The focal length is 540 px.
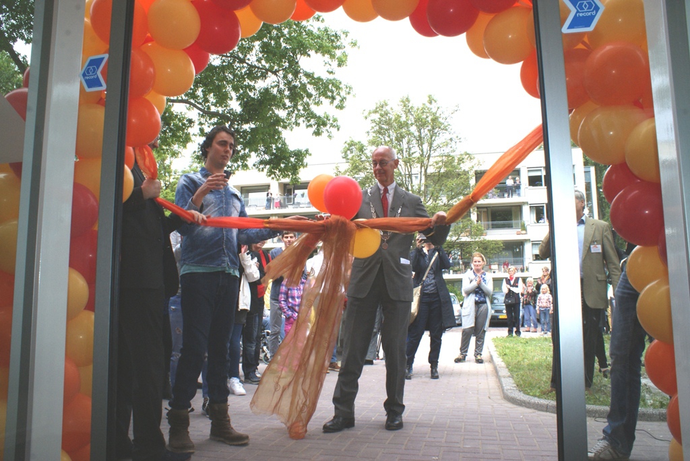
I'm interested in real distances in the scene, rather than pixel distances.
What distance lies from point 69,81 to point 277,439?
2509 millimetres

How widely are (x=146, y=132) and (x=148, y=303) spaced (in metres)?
0.93

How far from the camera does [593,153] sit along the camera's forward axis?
7.65ft

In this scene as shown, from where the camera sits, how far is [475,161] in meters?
24.3

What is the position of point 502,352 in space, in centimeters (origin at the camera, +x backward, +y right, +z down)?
(-937, 271, 210)

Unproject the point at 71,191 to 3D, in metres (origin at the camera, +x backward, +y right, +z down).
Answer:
(-2.08, -1.05, -0.15)

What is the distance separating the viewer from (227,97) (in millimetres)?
10070

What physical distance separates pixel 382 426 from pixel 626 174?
2494mm

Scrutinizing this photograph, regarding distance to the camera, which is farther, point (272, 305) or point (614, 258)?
point (272, 305)

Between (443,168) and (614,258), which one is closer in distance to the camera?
(614,258)

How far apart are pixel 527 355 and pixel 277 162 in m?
6.06

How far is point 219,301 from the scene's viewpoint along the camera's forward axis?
3418mm

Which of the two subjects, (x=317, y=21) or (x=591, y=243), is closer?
(x=591, y=243)

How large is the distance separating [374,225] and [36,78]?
2244 millimetres

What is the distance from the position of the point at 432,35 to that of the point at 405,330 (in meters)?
2.05

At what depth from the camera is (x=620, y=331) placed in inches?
97.8

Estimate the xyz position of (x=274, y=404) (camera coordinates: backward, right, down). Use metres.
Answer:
(-3.48, -0.45, 1.11)

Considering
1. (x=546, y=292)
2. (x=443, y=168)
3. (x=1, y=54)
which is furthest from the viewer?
(x=443, y=168)

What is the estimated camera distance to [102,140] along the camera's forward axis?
2146 mm

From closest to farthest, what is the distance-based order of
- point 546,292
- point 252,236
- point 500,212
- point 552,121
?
point 552,121 < point 252,236 < point 546,292 < point 500,212

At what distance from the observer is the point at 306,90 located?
10.8 m

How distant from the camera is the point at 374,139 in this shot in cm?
2175

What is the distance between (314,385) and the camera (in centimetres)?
349
